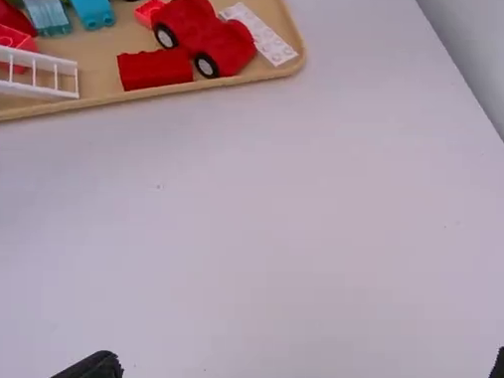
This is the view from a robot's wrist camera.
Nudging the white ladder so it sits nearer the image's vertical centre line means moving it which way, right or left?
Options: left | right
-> right
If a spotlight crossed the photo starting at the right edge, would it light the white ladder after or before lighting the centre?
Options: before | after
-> after
